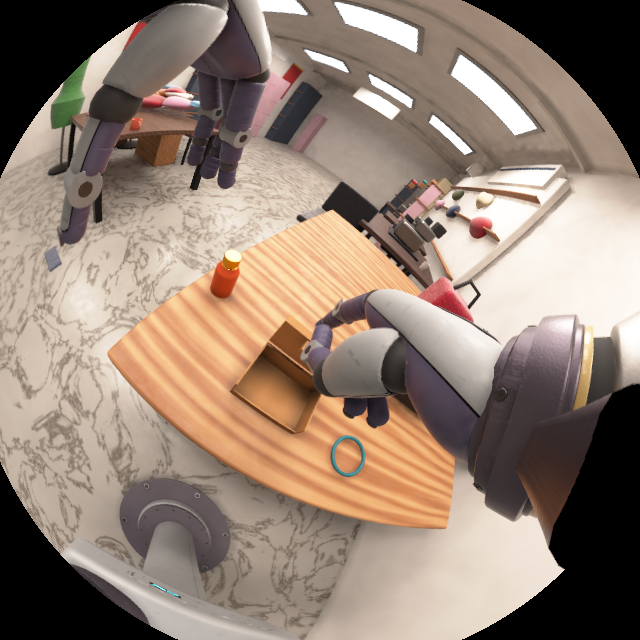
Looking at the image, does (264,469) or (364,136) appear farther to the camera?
(364,136)

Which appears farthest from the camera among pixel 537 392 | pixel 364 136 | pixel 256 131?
pixel 364 136

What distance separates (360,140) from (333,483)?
8938 mm

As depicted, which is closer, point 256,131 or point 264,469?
point 264,469

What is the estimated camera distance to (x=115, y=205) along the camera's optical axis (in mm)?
1059

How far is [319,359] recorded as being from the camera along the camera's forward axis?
0.131 m

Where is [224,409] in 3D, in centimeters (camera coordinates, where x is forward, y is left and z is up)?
(35.7, 18.6, -17.5)

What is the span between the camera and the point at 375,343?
3.29 inches

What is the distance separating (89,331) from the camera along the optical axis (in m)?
0.661

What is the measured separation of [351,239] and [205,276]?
3.122ft

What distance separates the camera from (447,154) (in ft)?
13.629

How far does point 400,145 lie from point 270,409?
28.491ft

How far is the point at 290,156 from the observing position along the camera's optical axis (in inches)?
199.69

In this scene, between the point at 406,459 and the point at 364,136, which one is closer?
the point at 406,459

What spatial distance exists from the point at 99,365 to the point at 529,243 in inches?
128.34

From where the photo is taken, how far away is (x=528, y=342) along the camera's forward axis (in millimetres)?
36

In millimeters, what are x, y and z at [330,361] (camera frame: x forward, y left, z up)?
(105, -5, -21)

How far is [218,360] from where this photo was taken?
40.5cm

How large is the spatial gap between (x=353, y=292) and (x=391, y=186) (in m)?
7.837

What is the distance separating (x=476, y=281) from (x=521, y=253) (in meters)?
0.580

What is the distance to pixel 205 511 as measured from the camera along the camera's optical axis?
575mm

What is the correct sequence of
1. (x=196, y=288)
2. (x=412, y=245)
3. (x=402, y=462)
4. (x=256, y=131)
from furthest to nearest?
1. (x=256, y=131)
2. (x=412, y=245)
3. (x=402, y=462)
4. (x=196, y=288)

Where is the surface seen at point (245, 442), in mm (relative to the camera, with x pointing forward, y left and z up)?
(343, 144, -237)
